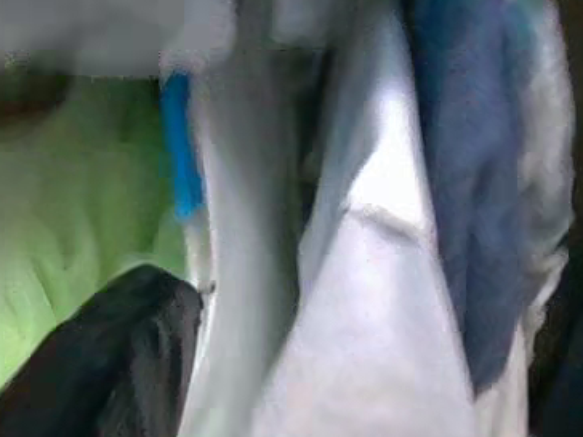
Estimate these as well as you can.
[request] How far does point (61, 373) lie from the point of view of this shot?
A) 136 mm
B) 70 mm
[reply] B)
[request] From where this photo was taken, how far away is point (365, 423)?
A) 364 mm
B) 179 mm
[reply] B)
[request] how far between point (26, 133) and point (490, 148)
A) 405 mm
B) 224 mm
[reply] B)
